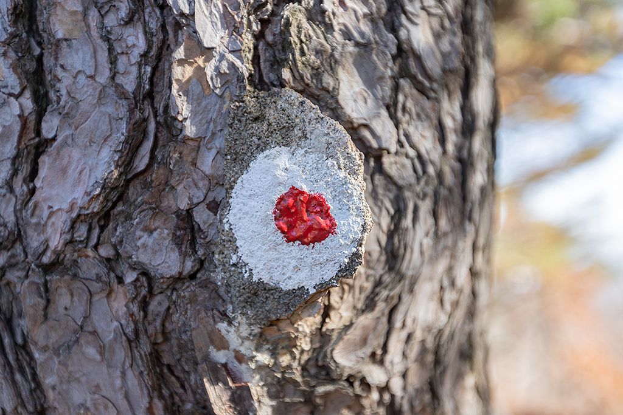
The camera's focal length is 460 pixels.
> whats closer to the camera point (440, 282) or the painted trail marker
Depth-wise, of point (440, 282) and the painted trail marker, the nearer is the painted trail marker.
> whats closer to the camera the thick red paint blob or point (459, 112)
Depth-wise, of the thick red paint blob and point (459, 112), the nearer is the thick red paint blob.
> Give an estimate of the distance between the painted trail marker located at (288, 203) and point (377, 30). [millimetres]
The real-world distance between the painted trail marker located at (288, 203) and point (377, 30) is approximately 153 mm.
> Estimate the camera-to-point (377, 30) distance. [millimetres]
In camera coordinates, point (377, 30) has a depth of 350 mm.
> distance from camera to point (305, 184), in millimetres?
From the lens, point (305, 184) is about 311 mm away.
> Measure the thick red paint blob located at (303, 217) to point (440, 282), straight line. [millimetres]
Between the thick red paint blob located at (303, 217) and point (440, 282), the distance is 153 mm.
